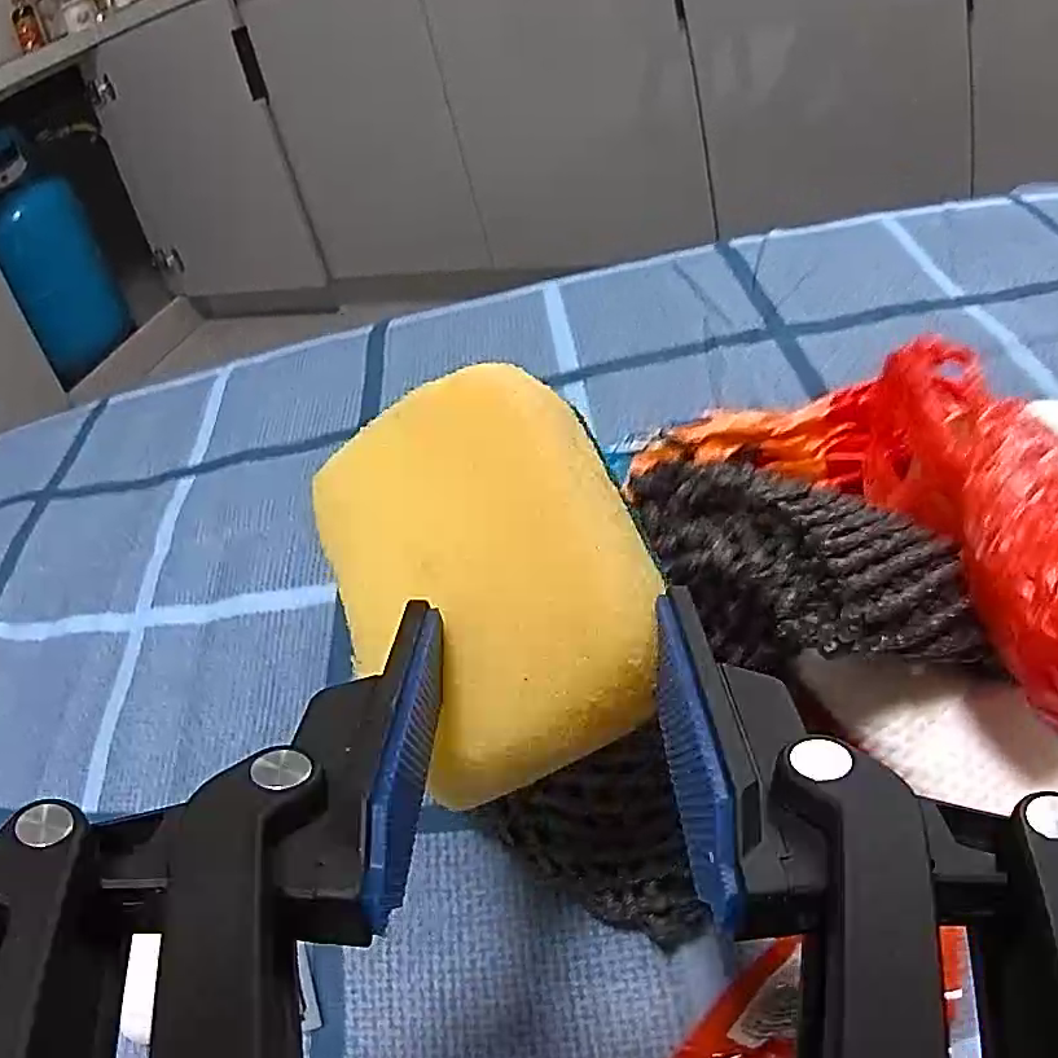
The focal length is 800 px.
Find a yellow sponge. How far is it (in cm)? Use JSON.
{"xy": [472, 499], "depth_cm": 13.0}
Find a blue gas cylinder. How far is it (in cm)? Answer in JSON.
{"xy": [33, 219], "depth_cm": 145.8}
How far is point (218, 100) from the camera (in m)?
1.422
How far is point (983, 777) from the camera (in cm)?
16.4
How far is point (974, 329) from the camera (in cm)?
34.9
